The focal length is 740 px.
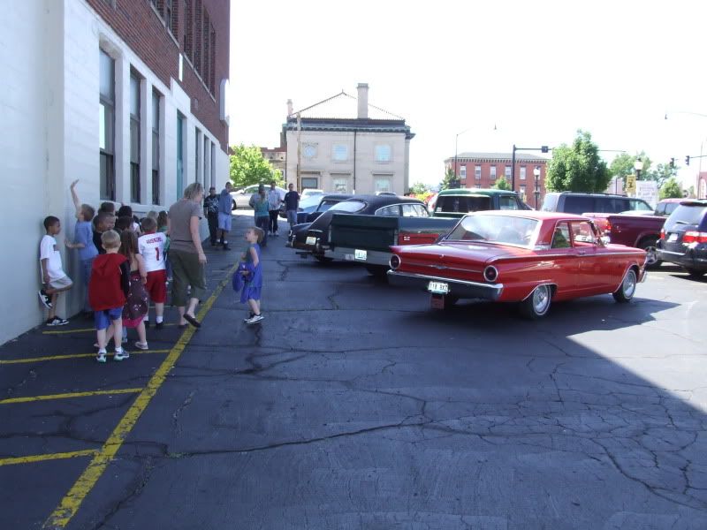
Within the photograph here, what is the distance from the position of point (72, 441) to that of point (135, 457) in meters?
0.61

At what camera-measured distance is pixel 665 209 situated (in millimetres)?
20469

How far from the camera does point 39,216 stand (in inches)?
354

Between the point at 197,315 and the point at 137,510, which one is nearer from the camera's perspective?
the point at 137,510

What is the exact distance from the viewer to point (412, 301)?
38.4 ft

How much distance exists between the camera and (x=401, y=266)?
34.0ft

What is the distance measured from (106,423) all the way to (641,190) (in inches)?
1519

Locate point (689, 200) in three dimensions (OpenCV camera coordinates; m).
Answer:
(7.42, -1.41, 16.33)

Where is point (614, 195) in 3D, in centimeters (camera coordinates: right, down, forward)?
(757, -201, 2144)

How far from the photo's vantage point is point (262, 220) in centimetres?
2242

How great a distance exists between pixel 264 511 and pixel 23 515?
48.6 inches

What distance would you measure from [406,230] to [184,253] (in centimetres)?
535

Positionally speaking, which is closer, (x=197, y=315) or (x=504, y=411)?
(x=504, y=411)

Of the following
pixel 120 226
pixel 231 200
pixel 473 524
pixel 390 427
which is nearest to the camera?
pixel 473 524

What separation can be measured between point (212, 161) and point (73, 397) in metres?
23.4

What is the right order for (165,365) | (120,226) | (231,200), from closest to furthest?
(165,365)
(120,226)
(231,200)

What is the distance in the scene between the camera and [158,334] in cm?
884

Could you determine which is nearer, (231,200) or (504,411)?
(504,411)

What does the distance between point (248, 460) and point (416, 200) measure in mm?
12423

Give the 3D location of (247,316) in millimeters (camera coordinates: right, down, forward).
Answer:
(-1455, 707, 10109)

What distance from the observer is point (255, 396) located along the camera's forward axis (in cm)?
619

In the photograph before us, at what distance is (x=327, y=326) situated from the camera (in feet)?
31.2

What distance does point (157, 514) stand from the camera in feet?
12.6
